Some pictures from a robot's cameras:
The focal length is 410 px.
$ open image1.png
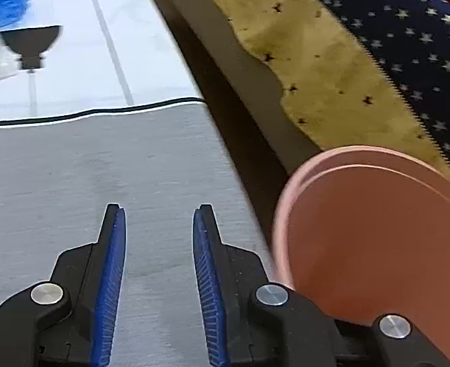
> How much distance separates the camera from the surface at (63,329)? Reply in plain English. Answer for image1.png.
0.071 meters.
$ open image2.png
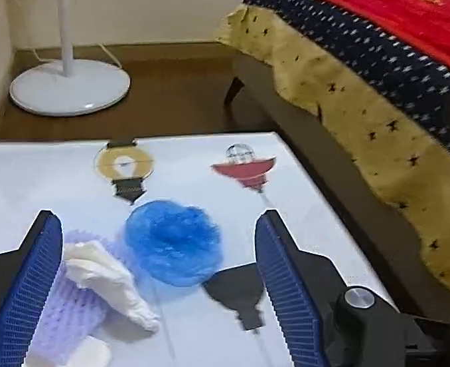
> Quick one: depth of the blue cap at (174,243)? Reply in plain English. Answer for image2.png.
Around 0.353 meters.
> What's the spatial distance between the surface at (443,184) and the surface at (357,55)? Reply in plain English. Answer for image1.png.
They're about 0.181 meters apart.
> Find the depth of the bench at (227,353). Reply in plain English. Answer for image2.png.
Looks like 0.292 meters.
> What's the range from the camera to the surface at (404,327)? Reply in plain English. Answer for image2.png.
The depth is 0.076 meters.
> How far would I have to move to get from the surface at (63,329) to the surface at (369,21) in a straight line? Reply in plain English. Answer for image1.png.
Estimated: 0.443 meters.
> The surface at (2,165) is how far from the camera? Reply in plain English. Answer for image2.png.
0.394 meters or so.
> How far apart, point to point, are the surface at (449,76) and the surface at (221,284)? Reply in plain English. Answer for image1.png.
Roughly 0.354 meters.
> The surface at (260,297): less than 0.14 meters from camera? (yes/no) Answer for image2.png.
No.
